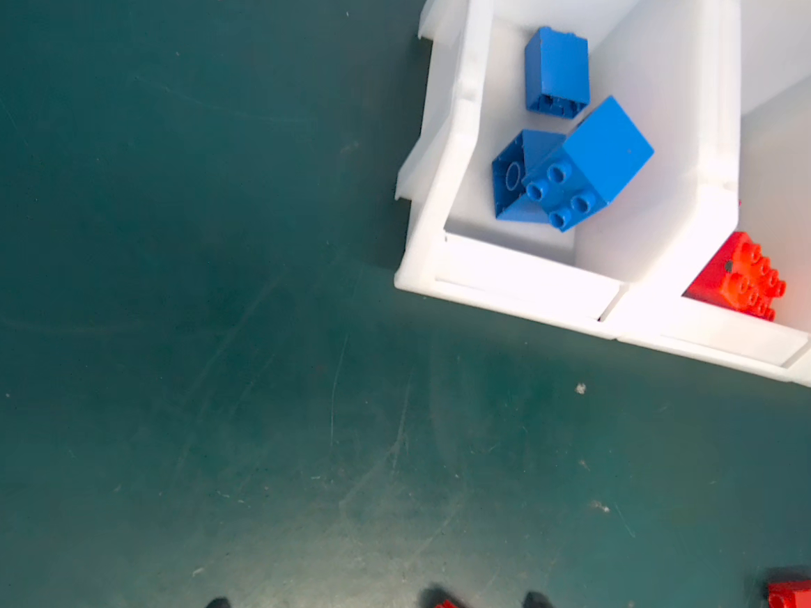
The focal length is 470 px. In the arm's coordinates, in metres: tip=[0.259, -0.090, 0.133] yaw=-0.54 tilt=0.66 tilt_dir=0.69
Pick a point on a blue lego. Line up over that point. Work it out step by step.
Blue lego: at (554, 53)
Where the gripper would land: (303, 494)
Gap right in the picture ≈ 0.134 m
Gap up in the picture ≈ 0.219 m
Picture right, in the arm's axes = (cos(yaw), sin(yaw)) = (cos(-0.54), sin(-0.54)) = (0.858, -0.514)
Picture up, in the arm's axes = (-sin(yaw), cos(yaw)) = (0.514, 0.858)
Move = gap right × picture right + gap up × picture up = 0.134 × (0.858, -0.514) + 0.219 × (0.514, 0.858) = (0.228, 0.119) m
Target = tip + move = (0.259, -0.090) + (0.228, 0.119) = (0.487, 0.029) m
Distance to move = √(0.228² + 0.119²) = 0.257 m
Lined up before moving (within 0.02 m)? 0.257 ≥ 0.02, so no
